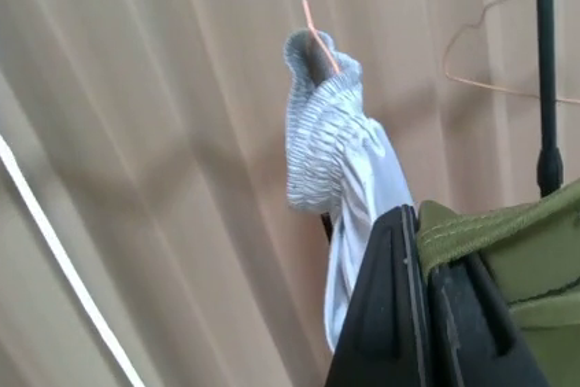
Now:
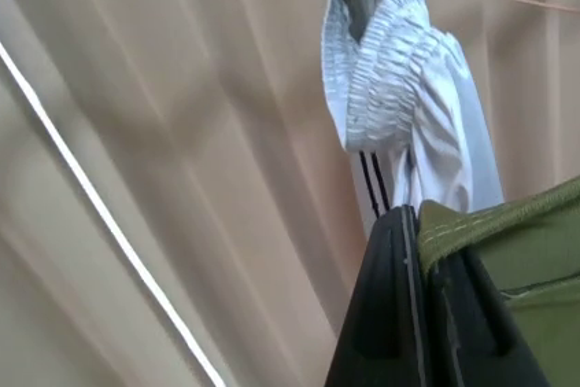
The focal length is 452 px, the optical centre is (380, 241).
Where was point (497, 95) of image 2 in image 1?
[452, 164]
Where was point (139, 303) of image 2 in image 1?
[97, 363]
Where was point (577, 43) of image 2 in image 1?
[523, 120]
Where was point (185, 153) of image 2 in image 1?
[155, 213]
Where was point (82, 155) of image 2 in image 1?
[53, 215]
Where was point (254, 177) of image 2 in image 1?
[221, 238]
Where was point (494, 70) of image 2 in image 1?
[448, 143]
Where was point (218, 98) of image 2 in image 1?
[190, 163]
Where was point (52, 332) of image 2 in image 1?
out of view
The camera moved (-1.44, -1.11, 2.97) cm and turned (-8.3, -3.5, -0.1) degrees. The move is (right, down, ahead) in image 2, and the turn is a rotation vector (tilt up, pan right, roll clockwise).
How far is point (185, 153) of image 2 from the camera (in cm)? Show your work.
Match in image 1: (155, 213)
Lens distortion: small
Without the rotation = (155, 213) rotated by (8.3, 3.5, 0.1) degrees = (185, 148)
Disparity in y = 148 − 153 = -5 px, too small to triangulate
Estimated depth ≈ 52.6 cm
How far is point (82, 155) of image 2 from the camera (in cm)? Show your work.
Match in image 1: (53, 215)
Lens distortion: small
Without the rotation = (53, 215) rotated by (8.3, 3.5, 0.1) degrees = (88, 150)
Disparity in x = 88 − 82 = 6 px, too small to triangulate
Estimated depth ≈ 47.3 cm
